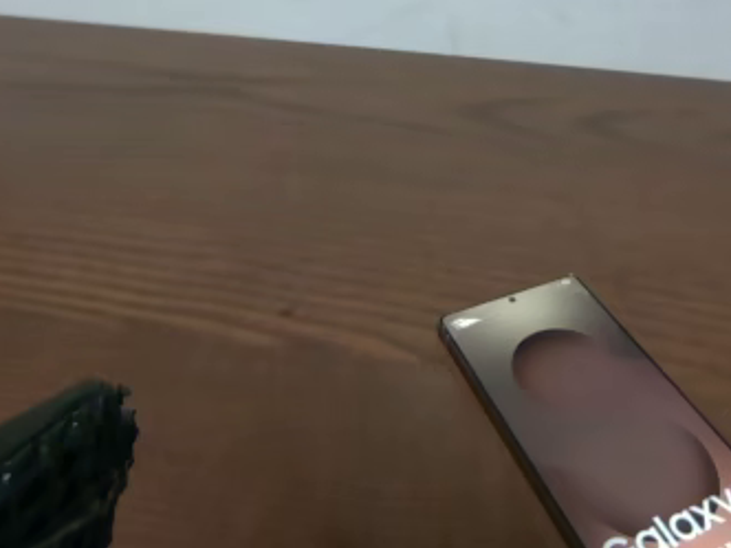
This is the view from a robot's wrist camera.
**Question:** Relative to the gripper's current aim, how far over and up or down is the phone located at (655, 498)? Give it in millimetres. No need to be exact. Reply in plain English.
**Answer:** 73 millimeters to the right and 150 millimeters down to line up with the phone located at (655, 498).

